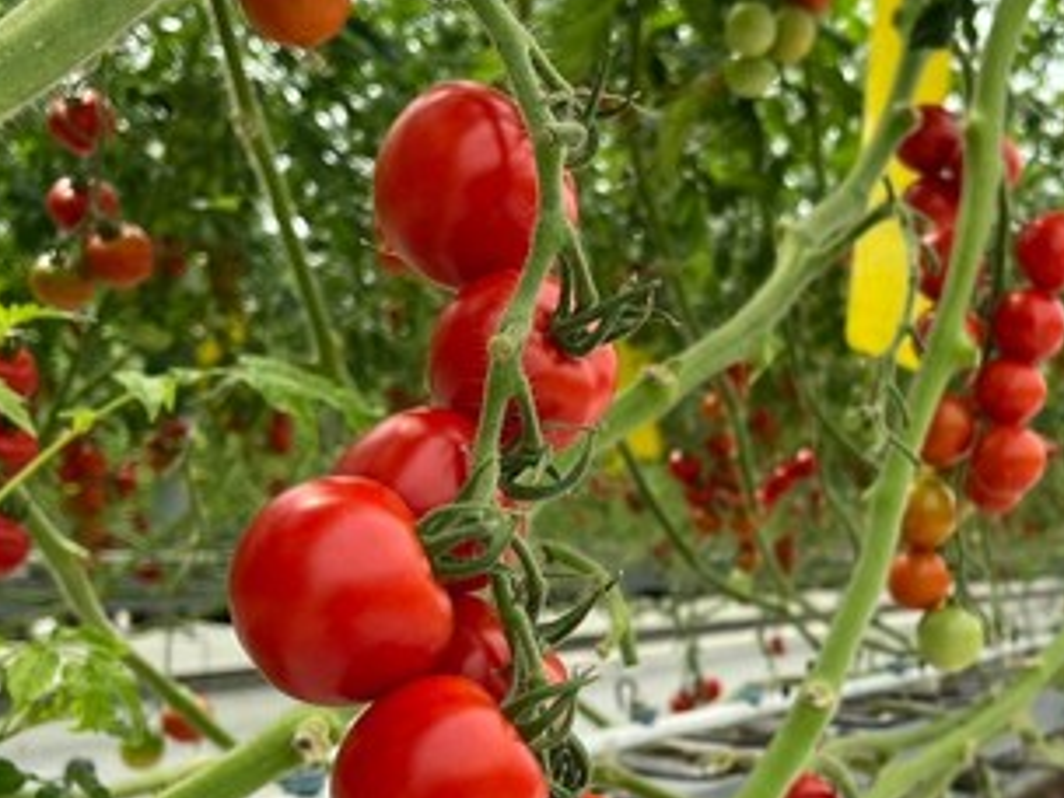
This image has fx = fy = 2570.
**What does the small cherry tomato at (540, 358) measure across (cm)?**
Roughly 3.0 centimetres.

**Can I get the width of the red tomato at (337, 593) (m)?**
0.032 metres

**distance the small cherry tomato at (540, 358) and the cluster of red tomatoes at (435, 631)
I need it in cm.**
Estimated: 5.2 centimetres.

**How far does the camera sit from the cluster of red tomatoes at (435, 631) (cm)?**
The cluster of red tomatoes at (435, 631) sits about 37.0 centimetres away.

